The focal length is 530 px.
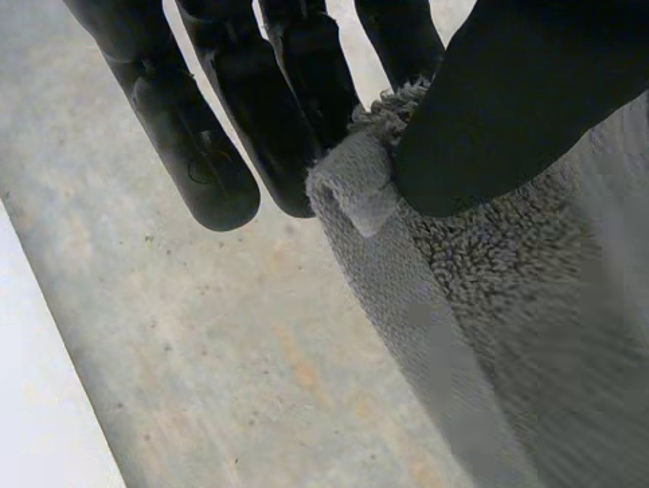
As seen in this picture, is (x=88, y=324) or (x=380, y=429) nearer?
(x=380, y=429)

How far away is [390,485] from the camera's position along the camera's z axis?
0.519 metres

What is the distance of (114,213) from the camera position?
0.694 metres

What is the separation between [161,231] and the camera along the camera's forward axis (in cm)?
66.7

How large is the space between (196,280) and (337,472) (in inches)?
10.52

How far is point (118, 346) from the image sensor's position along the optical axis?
2.113 feet

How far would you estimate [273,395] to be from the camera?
0.575m

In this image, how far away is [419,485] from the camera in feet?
1.682

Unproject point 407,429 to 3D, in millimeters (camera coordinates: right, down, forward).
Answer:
(84, 186, 531)

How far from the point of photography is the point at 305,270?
60.4 cm

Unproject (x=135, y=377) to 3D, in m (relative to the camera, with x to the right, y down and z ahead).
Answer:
(-0.216, 0.152, 0.628)

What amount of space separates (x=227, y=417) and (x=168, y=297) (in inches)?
6.22

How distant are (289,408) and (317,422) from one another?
34 mm

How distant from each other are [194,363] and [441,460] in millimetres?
288

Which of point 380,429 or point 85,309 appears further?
point 85,309

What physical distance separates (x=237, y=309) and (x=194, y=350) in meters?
0.066

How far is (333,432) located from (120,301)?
0.998 feet

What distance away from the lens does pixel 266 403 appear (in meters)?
0.574

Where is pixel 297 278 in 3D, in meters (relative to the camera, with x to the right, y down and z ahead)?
(-0.030, 0.039, 0.604)

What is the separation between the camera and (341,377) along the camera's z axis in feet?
1.848
